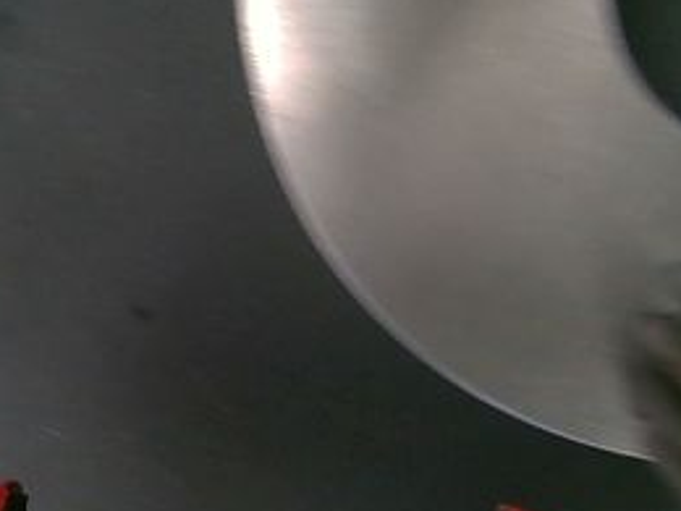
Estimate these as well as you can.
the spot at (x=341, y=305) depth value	14.4cm
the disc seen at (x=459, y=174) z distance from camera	13.4cm
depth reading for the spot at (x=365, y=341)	14.6cm
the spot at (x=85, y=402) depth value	14.6cm
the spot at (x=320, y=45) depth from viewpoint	12.8cm
